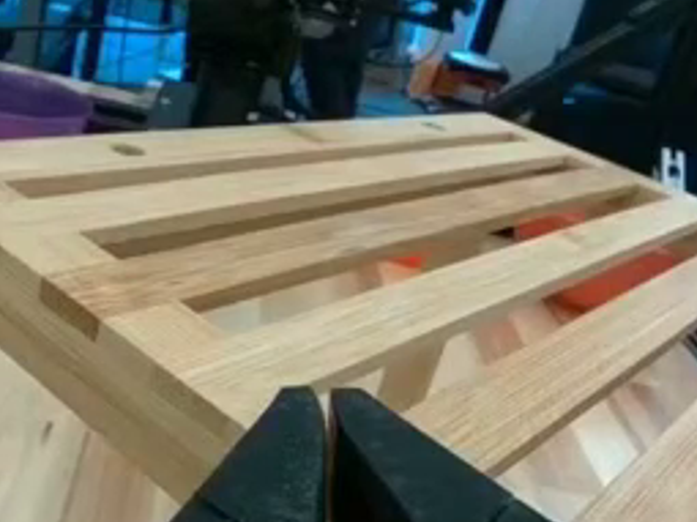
depth to point (427, 211) = 24 centimetres
measured depth of point (378, 345) = 16 centimetres
which nearer point (425, 9) vs point (681, 299) = point (681, 299)
point (28, 277) camera range = 15 centimetres
3D distance between point (378, 345) and point (28, 277) = 6 centimetres
straight-line distance point (127, 140) to point (427, 211) = 8 centimetres
depth of point (127, 140) = 22 centimetres
measured depth of point (332, 463) = 9 centimetres
